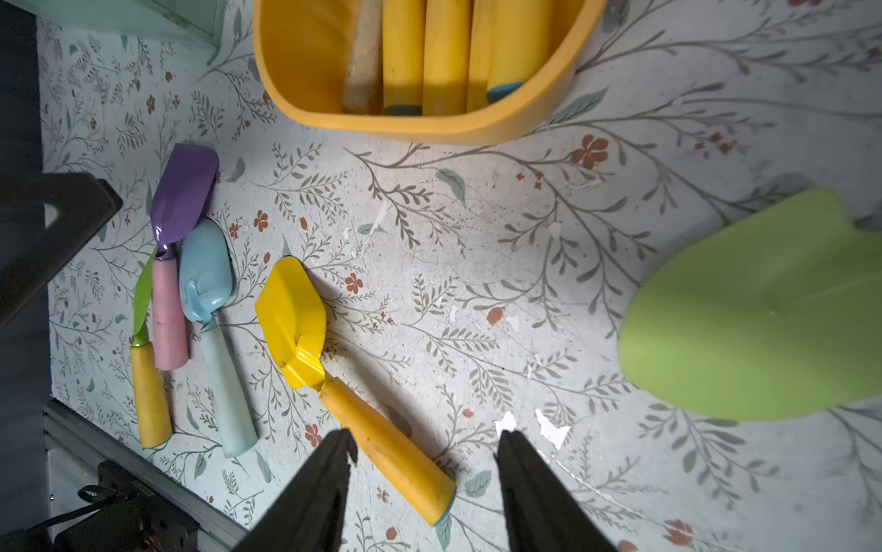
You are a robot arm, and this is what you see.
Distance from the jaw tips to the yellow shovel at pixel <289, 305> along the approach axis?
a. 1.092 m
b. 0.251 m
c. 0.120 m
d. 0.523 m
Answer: c.
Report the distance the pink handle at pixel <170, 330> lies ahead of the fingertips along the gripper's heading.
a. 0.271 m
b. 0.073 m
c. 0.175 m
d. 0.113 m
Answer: c.
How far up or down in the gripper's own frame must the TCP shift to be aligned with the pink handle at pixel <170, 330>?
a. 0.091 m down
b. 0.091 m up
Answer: a.
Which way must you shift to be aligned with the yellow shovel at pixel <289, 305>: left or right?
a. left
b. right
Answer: a.
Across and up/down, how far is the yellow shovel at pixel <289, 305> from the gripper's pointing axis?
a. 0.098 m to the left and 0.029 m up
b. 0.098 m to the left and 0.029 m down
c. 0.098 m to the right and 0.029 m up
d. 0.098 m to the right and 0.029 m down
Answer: b.
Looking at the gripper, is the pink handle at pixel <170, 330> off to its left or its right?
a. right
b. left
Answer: b.
